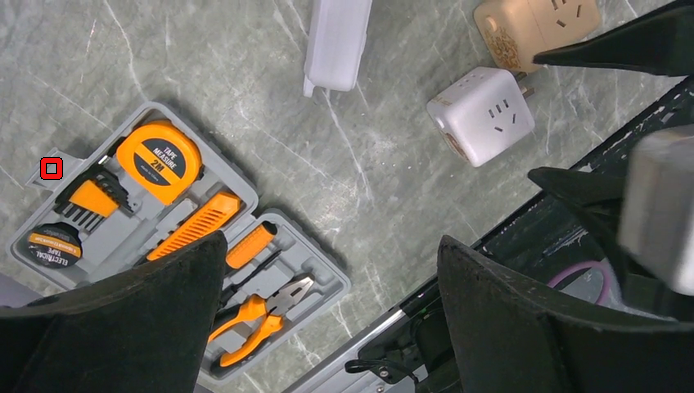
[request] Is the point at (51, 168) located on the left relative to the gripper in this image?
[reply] Yes
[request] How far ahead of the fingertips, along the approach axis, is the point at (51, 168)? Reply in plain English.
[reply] Looks like 11.0cm.
